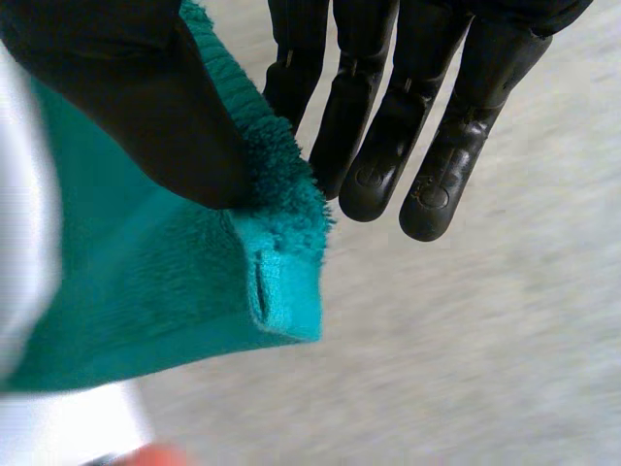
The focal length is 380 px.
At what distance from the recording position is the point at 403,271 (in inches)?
22.22

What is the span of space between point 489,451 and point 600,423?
0.569ft

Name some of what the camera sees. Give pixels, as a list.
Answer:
- green towel [195, 282]

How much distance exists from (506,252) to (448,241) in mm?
92

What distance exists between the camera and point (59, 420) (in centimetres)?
43.9

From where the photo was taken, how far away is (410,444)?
547mm

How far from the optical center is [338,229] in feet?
1.84

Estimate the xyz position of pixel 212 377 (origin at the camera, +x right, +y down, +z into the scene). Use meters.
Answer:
(-0.135, 0.209, 0.540)

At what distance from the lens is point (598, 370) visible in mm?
569

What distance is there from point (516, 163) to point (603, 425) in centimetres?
41.1

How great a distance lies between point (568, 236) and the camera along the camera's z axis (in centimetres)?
58.2

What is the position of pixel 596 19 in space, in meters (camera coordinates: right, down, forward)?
(0.463, -0.337, 0.608)

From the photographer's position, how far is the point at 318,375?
548mm

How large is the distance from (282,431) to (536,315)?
412mm

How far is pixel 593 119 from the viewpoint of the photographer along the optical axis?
0.60 meters
